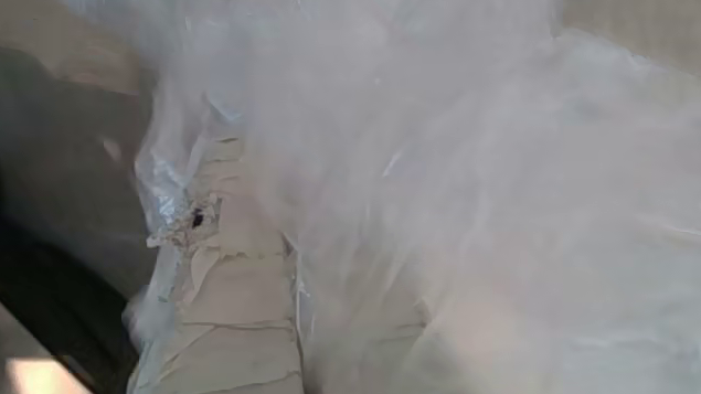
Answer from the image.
**How far is the spot at (54, 200) from where the picture was taken?
A: 1194 mm
B: 685 mm**
B

**Please tell me the depth of the spot at (97, 141) as seen from the camera.
A: 2171 mm
B: 987 mm
C: 1464 mm
D: 666 mm**
D

**Taking the spot at (102, 318) as the reference, how far behind it is the spot at (95, 178) in depth?
A: 337 mm
B: 155 mm
C: 71 mm
D: 33 mm**
B

**how far away is the spot at (54, 200) from the spot at (95, 178)
A: 75 mm
B: 51 mm
C: 35 mm
D: 110 mm**
B

**Using depth, how far is the spot at (102, 318) from the spot at (97, 141)?
A: 211 mm
B: 51 mm
C: 104 mm
D: 25 mm**
A

**Tell me the distance between the spot at (125, 243) and the spot at (35, 372).
A: 263 mm
B: 952 mm
C: 1812 mm
D: 500 mm**
A

**Tell me the distance from the viewpoint to the spot at (35, 372).
A: 460 mm
B: 765 mm**
A

**What's the distance from my viewpoint to the spot at (38, 278)?
A: 250 mm
B: 473 mm**
B

